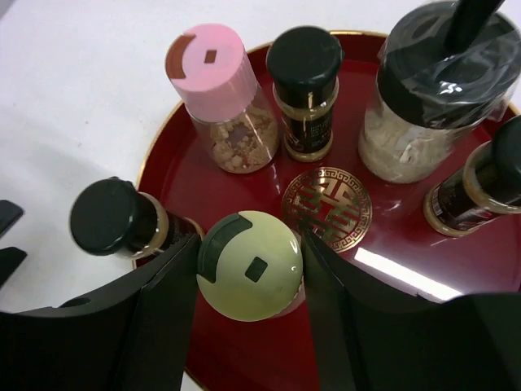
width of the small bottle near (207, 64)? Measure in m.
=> 0.047
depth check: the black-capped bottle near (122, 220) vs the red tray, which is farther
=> red tray
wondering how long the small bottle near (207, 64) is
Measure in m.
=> 0.112
